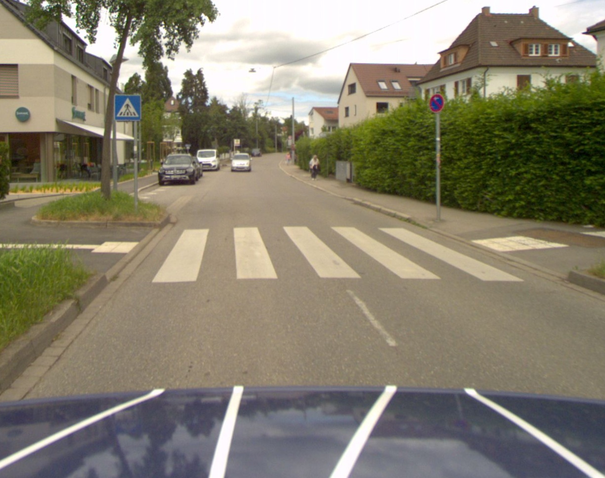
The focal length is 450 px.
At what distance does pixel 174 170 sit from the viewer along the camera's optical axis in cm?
2183

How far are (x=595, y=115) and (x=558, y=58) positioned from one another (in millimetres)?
31755

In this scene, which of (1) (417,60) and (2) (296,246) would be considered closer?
(2) (296,246)

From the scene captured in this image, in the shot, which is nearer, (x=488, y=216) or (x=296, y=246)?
(x=296, y=246)

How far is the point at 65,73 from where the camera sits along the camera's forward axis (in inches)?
868

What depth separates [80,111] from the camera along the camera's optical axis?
25269mm

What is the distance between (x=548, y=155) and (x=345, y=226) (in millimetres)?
4277

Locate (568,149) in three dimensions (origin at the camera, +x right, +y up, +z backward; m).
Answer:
(5.03, 1.80, -9.39)

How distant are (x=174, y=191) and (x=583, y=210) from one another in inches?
590

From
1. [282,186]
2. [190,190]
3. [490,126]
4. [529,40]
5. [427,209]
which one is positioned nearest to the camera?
[490,126]

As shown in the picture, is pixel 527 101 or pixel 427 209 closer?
pixel 527 101

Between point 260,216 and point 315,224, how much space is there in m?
1.83

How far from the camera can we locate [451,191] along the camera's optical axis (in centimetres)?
1262

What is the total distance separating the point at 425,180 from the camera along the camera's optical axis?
14.1 meters

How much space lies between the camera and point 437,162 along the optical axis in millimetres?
12942

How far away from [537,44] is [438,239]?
108 ft

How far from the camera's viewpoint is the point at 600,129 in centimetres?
889

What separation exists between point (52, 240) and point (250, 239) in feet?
12.6

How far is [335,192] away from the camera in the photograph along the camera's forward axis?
20.0 m

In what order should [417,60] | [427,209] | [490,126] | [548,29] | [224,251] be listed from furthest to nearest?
[417,60], [548,29], [427,209], [490,126], [224,251]

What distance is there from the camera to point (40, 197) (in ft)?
57.2

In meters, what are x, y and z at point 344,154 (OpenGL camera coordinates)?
(2.23, 4.92, -26.21)

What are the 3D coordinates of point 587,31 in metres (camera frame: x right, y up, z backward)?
(14.26, 10.64, -23.81)
